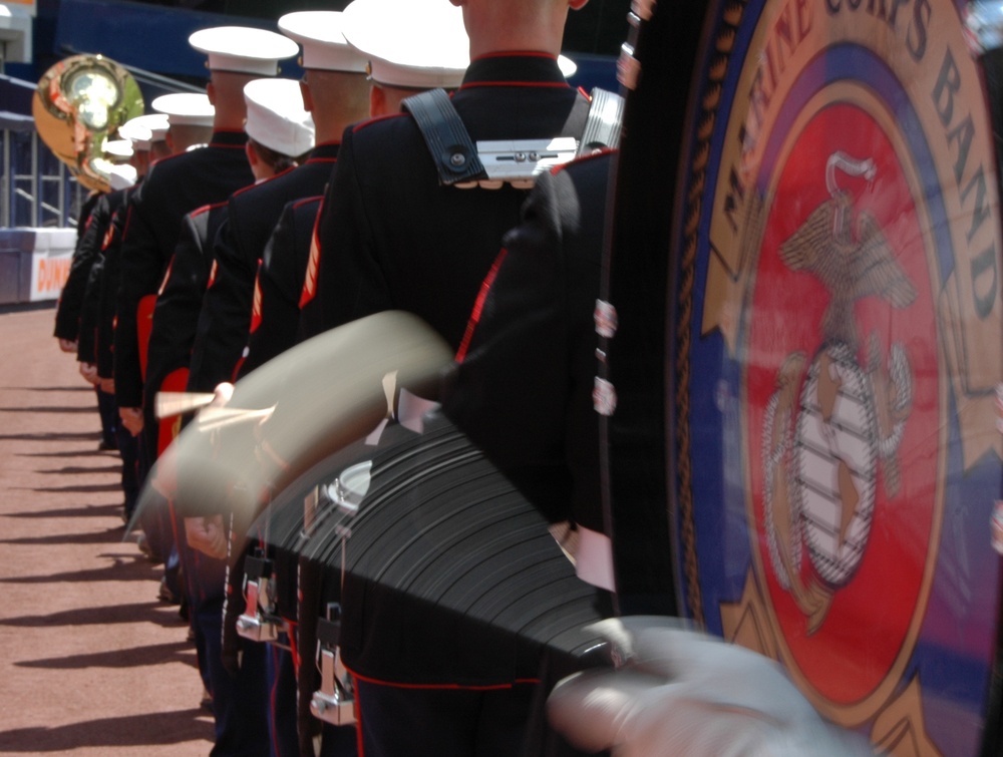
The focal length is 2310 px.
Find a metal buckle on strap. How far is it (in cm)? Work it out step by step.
Location: (521, 160)
Edges: (453, 184), (577, 145)
Size in the image = sqrt((577 - 453)^2 + (184 - 145)^2) = 130 px
Real size ≈ 17.6 cm
Distance = focal length * real size / size in the image = 2310 * 17.6 / 130 = 312.7 cm
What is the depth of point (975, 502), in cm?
182.8
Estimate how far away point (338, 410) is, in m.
2.111
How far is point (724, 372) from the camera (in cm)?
210.9
